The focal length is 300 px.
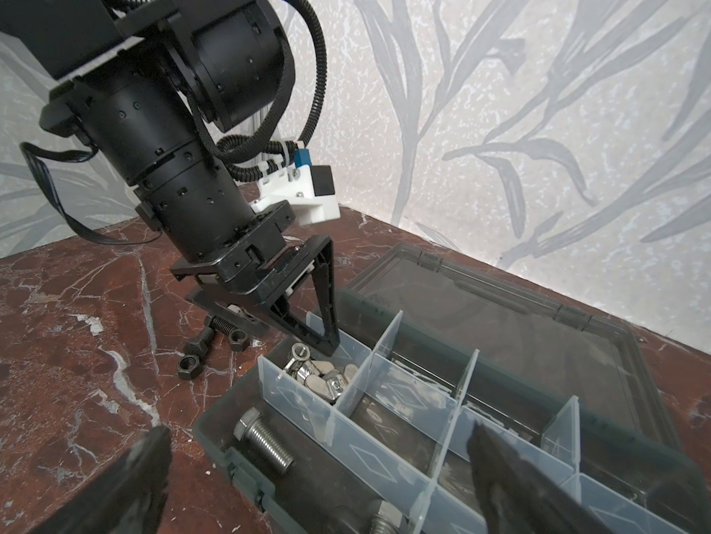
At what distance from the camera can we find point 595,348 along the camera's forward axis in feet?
1.296

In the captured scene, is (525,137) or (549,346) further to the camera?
(525,137)

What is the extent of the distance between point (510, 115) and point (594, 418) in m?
0.375

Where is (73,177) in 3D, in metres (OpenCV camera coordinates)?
(-0.489, -0.146, 0.461)

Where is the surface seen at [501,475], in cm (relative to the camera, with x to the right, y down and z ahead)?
(3.6, 5.0, 8.2)

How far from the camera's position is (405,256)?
0.502 m

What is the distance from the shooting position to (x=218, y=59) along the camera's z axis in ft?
0.526

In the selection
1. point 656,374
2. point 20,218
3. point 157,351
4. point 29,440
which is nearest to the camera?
point 29,440

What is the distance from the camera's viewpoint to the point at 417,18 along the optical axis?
0.479 meters

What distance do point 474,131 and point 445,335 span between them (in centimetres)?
30.8

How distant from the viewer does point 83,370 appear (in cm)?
25.8

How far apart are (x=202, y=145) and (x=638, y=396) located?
461 mm

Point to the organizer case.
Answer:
[219, 439]

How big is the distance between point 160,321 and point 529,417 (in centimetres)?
38.4

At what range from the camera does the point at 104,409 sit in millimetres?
235

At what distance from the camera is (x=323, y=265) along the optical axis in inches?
7.68

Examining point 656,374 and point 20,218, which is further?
point 20,218

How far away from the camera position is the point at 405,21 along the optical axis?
489 mm
